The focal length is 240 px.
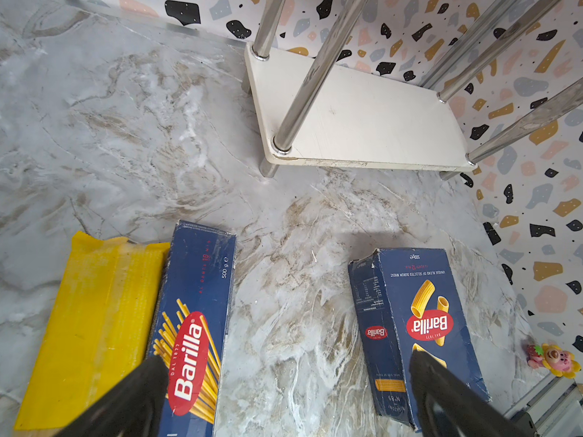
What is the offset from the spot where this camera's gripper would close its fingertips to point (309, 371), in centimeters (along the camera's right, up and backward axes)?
(2.3, -12.8, -21.1)

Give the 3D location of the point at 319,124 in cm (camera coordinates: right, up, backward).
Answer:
(4.2, 13.3, -38.2)

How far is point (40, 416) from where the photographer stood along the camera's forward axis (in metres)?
0.187

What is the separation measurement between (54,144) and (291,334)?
0.354 meters

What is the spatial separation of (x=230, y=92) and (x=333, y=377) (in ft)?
1.439

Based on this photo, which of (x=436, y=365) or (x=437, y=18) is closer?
(x=436, y=365)

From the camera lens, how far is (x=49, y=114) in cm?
29.6

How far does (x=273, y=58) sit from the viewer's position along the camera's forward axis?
15.51 inches

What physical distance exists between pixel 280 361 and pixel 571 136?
0.695 meters

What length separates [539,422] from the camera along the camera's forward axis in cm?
42.8

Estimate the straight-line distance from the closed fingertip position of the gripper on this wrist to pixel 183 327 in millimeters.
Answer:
185

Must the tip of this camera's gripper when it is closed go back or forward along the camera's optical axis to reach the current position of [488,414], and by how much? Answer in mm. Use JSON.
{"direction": "back", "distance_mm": 31}

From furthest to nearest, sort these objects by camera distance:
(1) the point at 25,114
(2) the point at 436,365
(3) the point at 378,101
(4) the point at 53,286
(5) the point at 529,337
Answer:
(5) the point at 529,337 > (3) the point at 378,101 > (1) the point at 25,114 > (4) the point at 53,286 > (2) the point at 436,365

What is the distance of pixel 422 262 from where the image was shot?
355 millimetres

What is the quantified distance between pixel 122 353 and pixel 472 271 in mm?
605

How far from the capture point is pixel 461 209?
575 mm

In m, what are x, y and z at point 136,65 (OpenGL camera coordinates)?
(-0.229, 0.212, -0.369)

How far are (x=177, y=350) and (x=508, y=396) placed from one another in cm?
56.0

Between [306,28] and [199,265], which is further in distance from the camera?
[306,28]

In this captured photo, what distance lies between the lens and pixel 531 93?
0.553 m

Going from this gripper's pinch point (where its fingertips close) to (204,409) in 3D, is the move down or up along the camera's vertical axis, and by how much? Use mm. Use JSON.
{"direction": "down", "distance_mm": 111}

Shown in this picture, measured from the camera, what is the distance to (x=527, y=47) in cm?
55.7

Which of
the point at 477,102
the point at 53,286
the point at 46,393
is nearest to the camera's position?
the point at 46,393

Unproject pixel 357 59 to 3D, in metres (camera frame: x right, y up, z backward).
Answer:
(0.161, 0.361, -0.612)

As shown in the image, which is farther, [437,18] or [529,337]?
[437,18]

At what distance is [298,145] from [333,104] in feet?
0.395

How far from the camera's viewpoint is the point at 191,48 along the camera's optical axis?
1.389 feet
